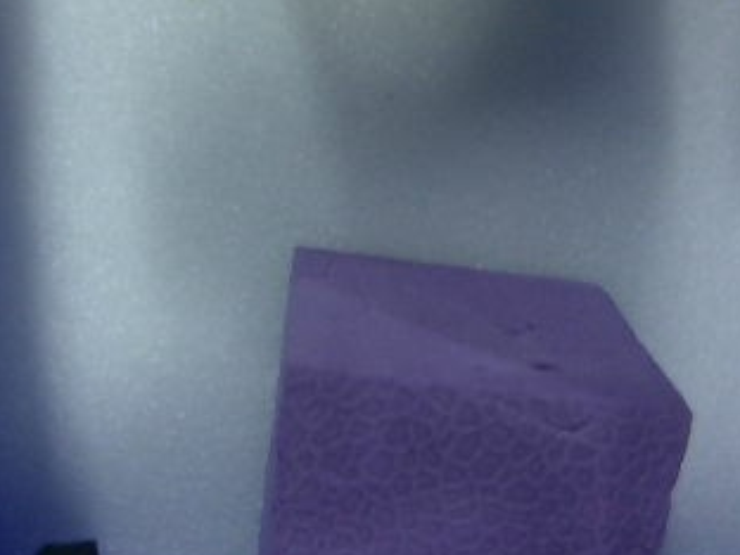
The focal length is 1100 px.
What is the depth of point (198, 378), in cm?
21.4
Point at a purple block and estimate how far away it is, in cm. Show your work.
Location: (482, 435)
Endpoints: (269, 492), (661, 536)
Size in pixels = √((661 − 269)² + (536 − 492)²) = 394 px
Actual size ≈ 5.8 cm
Distance = focal length × actual size / size in pixels = 1100 × 5.8 / 394 = 16.2 cm
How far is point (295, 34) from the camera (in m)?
0.20
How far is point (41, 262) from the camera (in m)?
0.21
